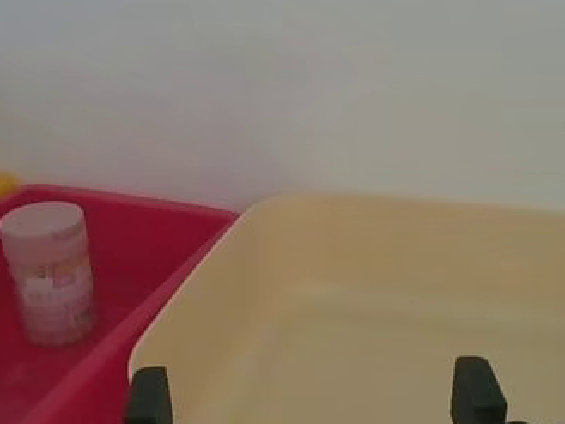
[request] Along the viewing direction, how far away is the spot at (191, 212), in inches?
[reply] Estimated at 17.7 inches.
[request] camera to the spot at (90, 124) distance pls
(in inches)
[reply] Its depth is about 19.5 inches.
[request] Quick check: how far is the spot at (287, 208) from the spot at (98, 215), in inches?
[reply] 5.3 inches
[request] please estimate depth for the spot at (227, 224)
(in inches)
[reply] Estimated at 17.4 inches.
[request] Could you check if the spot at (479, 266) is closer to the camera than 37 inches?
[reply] yes
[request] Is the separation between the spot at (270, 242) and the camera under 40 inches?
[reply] yes
